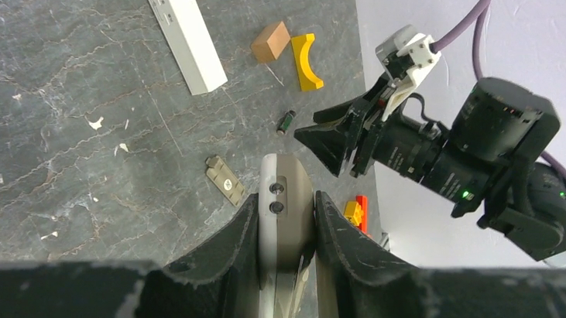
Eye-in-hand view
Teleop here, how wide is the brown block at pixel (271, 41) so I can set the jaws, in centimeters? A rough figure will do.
Around 3cm across.
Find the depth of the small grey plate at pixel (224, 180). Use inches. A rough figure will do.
It's 13in away.
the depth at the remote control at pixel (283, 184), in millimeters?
Approximately 123mm.
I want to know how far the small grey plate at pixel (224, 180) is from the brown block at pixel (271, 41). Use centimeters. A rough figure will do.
Best guess: 17cm.
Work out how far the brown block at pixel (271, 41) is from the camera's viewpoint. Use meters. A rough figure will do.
Maybe 0.38m.
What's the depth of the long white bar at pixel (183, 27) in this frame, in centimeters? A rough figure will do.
That's 27cm.
